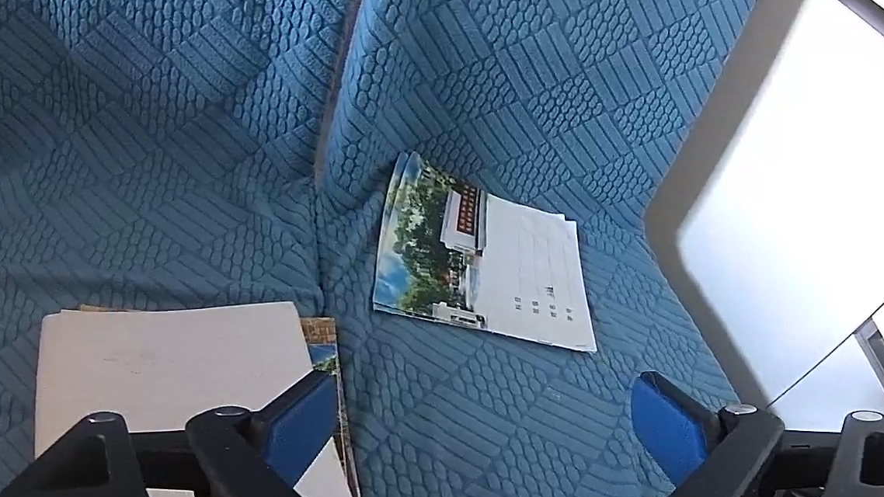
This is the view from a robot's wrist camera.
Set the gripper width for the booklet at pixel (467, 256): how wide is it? roughly 19.6 cm
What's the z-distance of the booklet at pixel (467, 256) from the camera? roughly 52.0 cm
